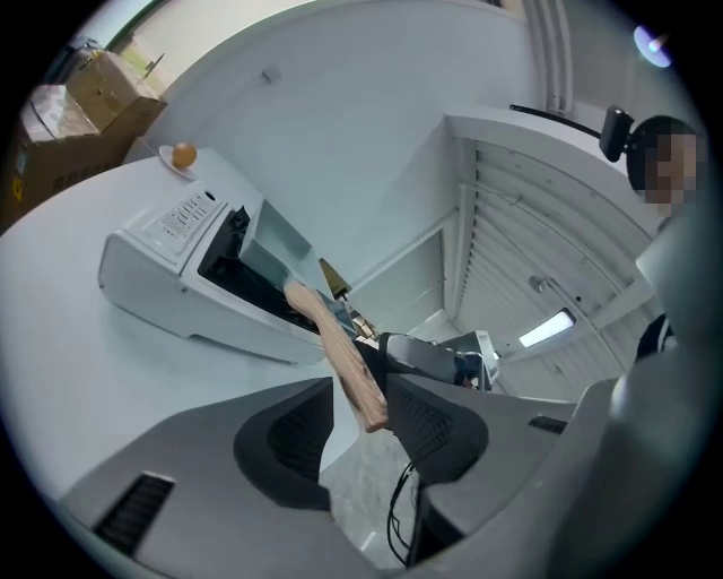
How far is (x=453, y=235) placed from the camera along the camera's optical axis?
7.718 ft

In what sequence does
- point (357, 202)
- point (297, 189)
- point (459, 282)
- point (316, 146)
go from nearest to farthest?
1. point (316, 146)
2. point (297, 189)
3. point (357, 202)
4. point (459, 282)

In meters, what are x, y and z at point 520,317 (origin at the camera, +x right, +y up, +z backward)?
(2.674, -0.468, -2.245)

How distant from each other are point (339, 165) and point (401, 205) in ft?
2.426

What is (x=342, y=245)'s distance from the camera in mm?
1600

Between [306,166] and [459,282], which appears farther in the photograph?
[459,282]

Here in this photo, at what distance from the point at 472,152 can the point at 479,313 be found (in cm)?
359.2

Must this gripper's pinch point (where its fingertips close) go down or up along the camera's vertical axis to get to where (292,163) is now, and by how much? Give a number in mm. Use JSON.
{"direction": "up", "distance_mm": 890}

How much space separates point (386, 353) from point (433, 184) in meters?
1.947

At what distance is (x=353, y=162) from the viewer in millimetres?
1095

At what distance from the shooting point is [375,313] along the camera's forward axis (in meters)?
3.284

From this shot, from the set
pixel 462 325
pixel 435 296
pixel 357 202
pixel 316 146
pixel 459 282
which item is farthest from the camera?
pixel 462 325

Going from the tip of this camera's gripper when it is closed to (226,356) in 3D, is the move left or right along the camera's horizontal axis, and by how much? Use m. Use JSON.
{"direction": "left", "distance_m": 0.186}

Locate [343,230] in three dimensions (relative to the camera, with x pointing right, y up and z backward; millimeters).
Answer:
(-158, 536, -1484)

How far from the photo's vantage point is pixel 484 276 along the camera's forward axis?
271.3 cm

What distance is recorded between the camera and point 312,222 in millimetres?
1300

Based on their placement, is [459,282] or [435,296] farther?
[435,296]

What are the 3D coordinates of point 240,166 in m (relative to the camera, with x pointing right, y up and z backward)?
(-0.760, 0.769, -0.795)

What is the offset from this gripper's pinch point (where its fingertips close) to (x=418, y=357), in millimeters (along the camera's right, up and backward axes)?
(39, -3, -20)

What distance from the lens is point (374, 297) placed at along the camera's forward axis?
285.8 cm

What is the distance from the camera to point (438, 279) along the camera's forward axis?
3.548 meters

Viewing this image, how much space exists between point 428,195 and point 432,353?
6.310 feet

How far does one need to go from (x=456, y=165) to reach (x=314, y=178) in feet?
4.934

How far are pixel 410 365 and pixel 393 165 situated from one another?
5.190 feet

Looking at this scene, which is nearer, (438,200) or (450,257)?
(438,200)

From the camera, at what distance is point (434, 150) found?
1.259 m

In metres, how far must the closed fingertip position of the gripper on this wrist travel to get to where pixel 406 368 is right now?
0.031
